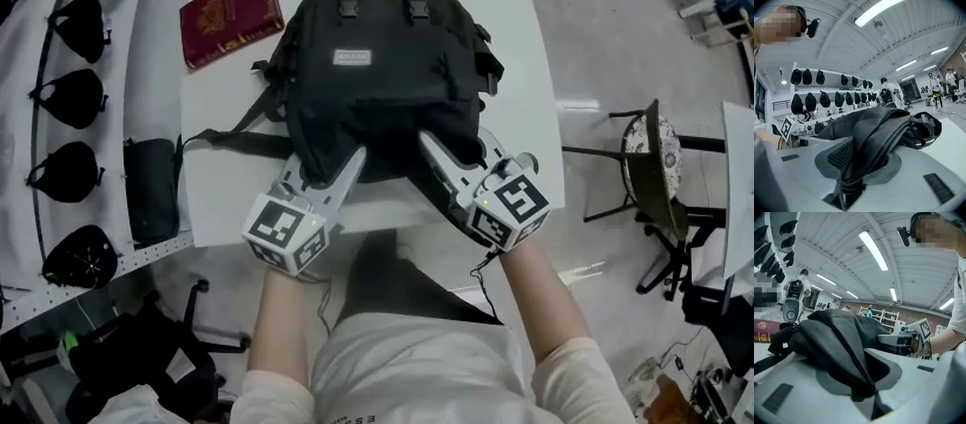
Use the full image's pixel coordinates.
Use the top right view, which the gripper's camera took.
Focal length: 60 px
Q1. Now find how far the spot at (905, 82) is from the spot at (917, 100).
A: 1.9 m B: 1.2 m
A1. A

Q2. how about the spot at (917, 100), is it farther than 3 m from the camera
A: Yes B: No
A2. A

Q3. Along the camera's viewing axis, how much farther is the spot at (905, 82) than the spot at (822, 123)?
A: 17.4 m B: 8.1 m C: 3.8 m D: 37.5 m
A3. C

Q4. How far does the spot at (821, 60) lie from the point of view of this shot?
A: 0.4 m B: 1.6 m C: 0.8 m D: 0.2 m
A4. B

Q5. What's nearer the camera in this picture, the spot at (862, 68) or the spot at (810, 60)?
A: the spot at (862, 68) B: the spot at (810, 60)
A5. B

